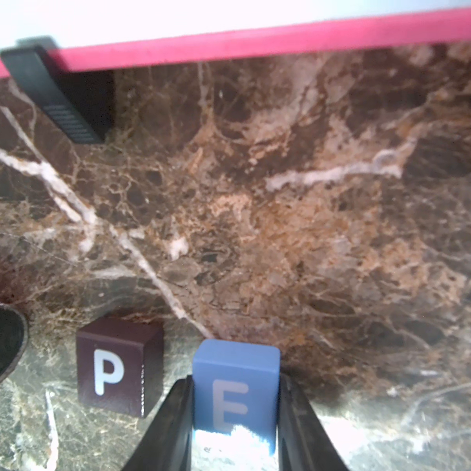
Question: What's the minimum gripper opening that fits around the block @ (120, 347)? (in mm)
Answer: 33 mm

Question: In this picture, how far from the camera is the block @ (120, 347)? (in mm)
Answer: 100 mm

